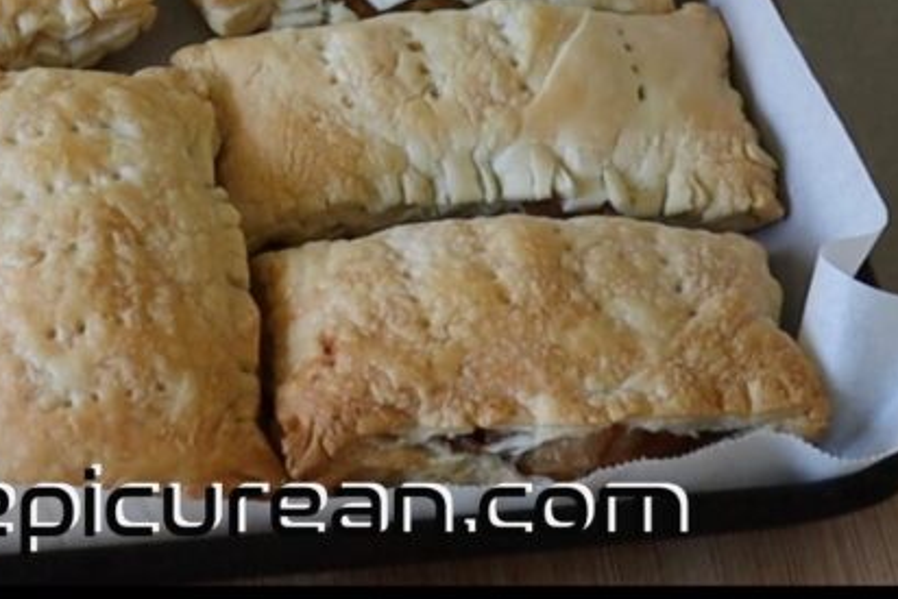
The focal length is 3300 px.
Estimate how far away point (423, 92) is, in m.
0.811
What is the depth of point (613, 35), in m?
0.822
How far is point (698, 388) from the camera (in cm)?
75.2
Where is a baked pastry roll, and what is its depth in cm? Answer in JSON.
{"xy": [484, 120], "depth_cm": 80.6}
